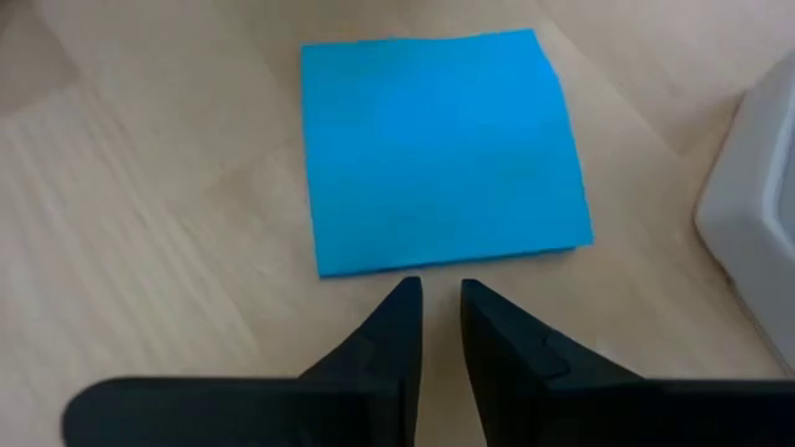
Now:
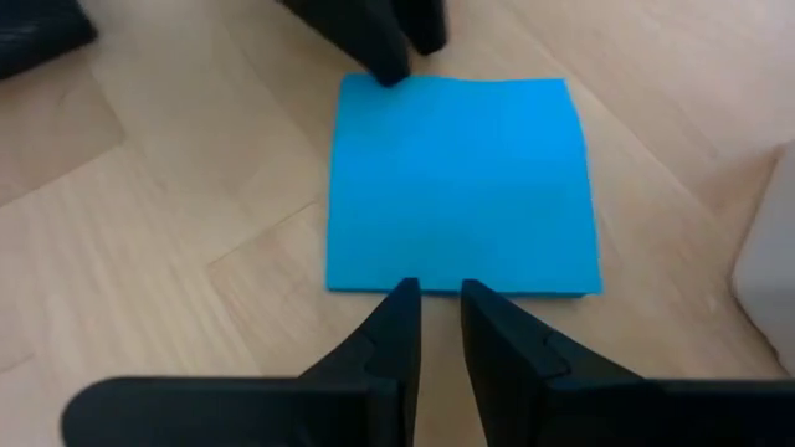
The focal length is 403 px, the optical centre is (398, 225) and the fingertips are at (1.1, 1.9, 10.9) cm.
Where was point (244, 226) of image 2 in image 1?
[213, 169]
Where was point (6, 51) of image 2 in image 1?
out of view
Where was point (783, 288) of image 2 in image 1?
[741, 218]
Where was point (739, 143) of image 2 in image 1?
[707, 87]
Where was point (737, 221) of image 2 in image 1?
[701, 163]
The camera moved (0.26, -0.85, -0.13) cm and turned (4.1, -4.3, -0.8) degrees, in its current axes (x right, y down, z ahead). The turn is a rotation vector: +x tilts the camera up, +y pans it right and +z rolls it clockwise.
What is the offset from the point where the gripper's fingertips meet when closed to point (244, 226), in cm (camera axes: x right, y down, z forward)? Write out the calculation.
In image 1: (213, 169)
Lens distortion: small
With the camera's turn undone = (213, 169) rotated by (-4.1, 4.3, 0.8) degrees = (250, 197)
Shift in y = 197 - 226 = -29 px
Pixels from centre = 197 - 225 = -28 px
Depth = (focal length * move down - pixels from centre * move ahead) / shift = (403 * (-0.85) - (-28) * (-0.13)) / (-29) = (-342.55 - 3.64) / (-29) = -346.19 / (-29) = 11.9 cm
Right of the camera = (x - centre x) * depth / focal length = (244 - 398) * 11.9 / 403 = -4.5 cm
Down from the camera = (y - centre y) * depth / focal length = (226 - 225) * 11.9 / 403 = 0.0 cm
From the fingertips = (right, down, depth) - fingertips = (-4.5, 0.0, 11.9) - (1.1, 1.9, 10.9) = (-5.6, -1.9, 1.0) cm
Is that point where the fingertips would close? no
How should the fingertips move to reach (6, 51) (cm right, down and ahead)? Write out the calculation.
In image 1: out of view, so can't triangulate
Depth ≈ 12.4 cm
Right of the camera = (x - centre x) * depth / focal length = (6 - 398) * 12.4 / 403 = -12.1 cm
Down from the camera = (y - centre y) * depth / focal length = (51 - 225) * 12.4 / 403 = -5.4 cm
From the fingertips = (right, down, depth) - fingertips = (-12.1, -5.4, 12.4) - (1.1, 1.9, 10.9) = (-13.2, -7.3, 1.5) cm
Is that point where the fingertips would close? no
